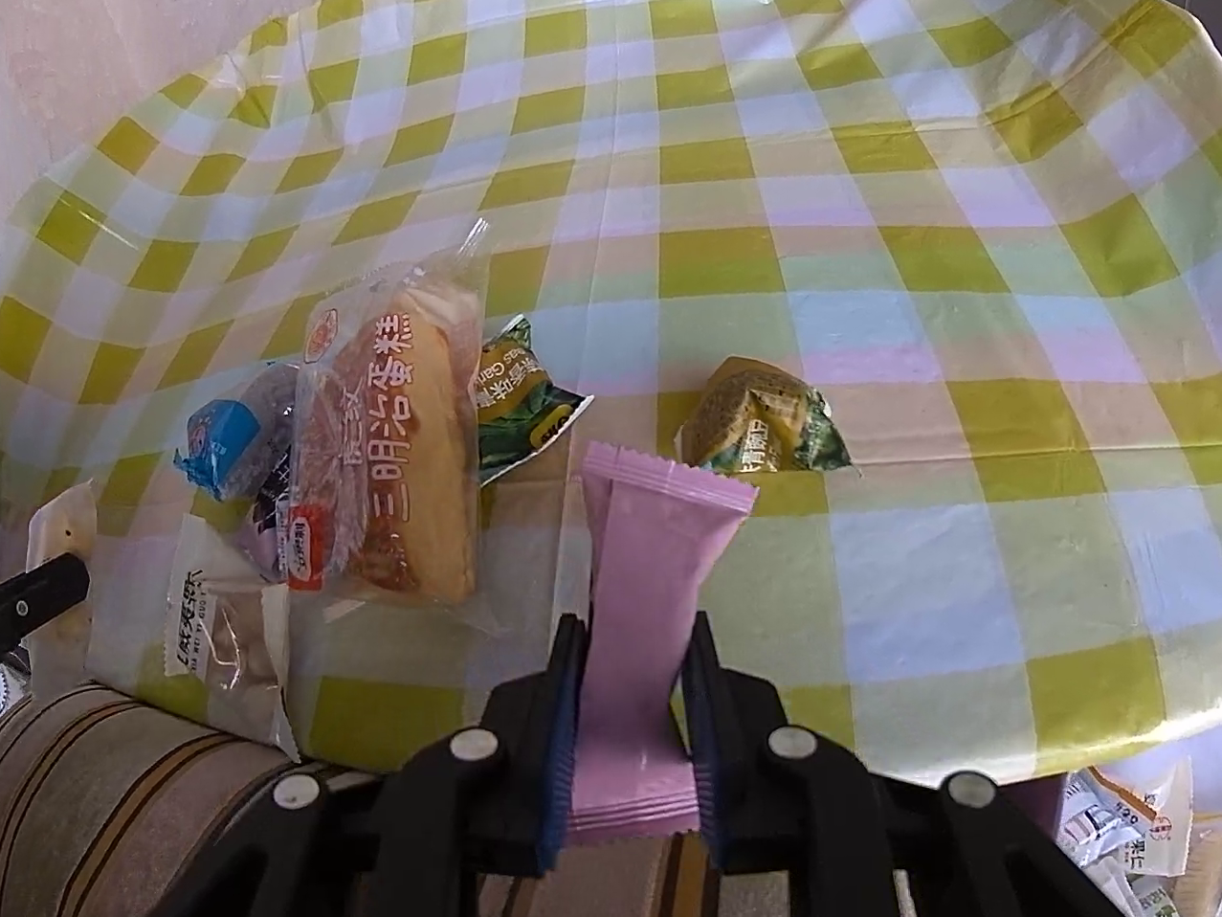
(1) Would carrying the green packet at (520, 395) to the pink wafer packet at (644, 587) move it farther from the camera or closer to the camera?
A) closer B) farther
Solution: A
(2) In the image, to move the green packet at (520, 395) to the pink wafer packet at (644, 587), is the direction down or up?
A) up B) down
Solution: B
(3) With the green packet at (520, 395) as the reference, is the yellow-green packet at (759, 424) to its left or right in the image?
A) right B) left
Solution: A
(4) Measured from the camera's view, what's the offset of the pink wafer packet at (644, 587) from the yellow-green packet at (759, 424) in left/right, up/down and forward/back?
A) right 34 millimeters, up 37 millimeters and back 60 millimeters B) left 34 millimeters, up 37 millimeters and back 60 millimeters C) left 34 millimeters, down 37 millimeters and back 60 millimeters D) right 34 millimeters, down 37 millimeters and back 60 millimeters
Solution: C
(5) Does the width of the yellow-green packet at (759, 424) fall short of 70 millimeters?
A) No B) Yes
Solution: B
